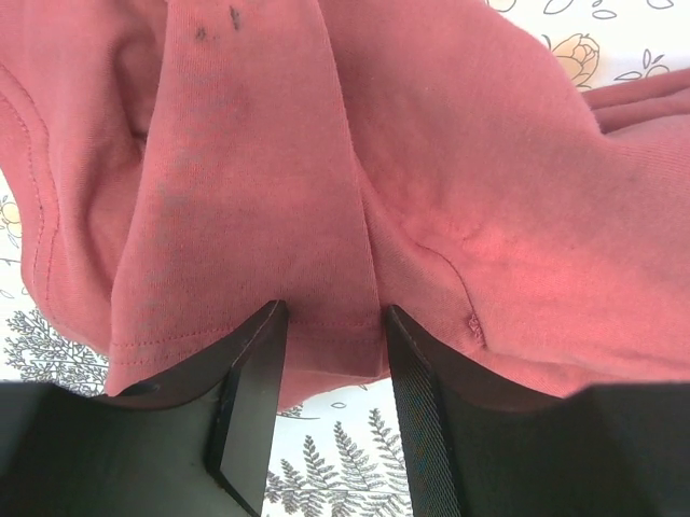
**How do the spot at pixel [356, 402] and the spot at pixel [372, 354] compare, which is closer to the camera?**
the spot at pixel [372, 354]

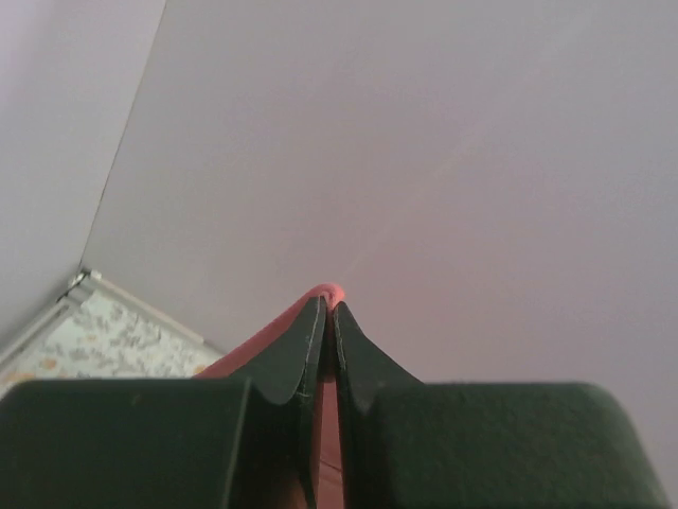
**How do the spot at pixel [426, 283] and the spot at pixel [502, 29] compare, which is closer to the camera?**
the spot at pixel [502, 29]

